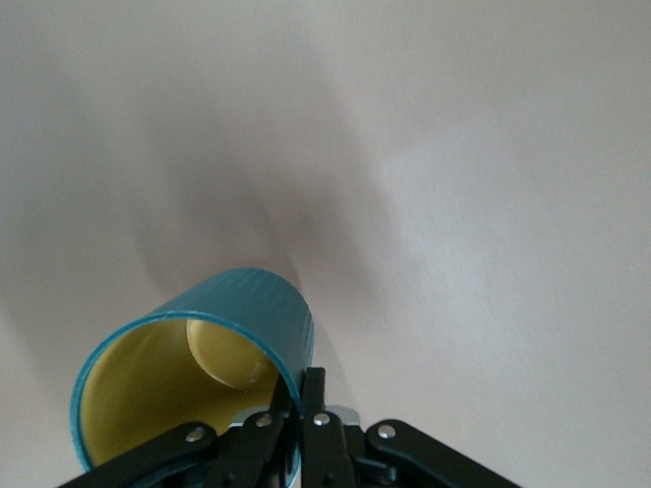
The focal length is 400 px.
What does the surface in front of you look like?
Plain, smooth and off-white
Depth estimate for the surface at (351, 192), please. Reply in plain English.
In camera coordinates, the surface at (351, 192) has a depth of 246 millimeters.
How far back from the lens is the surface at (264, 200)? Reply in plain English.
Along the camera's viewing axis, the surface at (264, 200) is 251 millimeters out.
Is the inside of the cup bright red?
No, the inside is yellow
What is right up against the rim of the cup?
Your gripper's fingers
